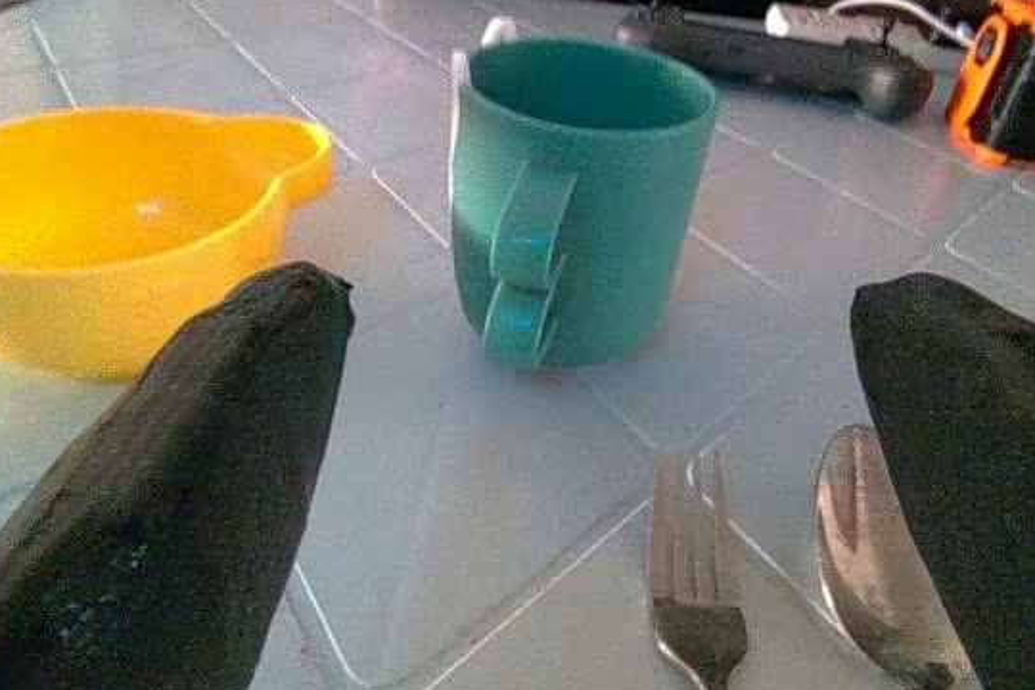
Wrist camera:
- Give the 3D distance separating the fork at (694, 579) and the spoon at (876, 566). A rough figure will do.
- roughly 42mm
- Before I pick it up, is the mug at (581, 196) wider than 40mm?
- yes
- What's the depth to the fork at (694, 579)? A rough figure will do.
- roughly 184mm
